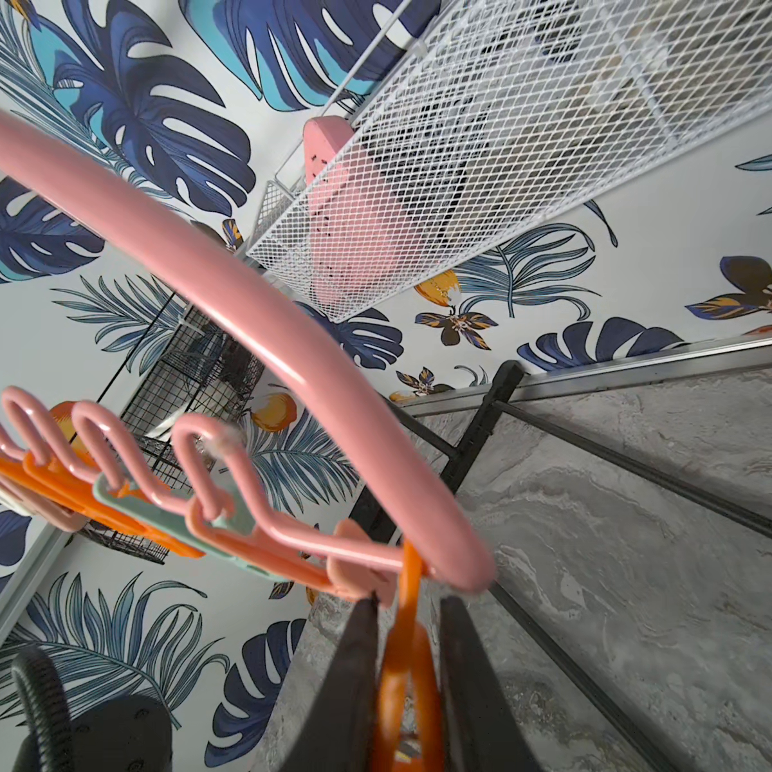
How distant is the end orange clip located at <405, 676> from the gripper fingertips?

2 centimeters.

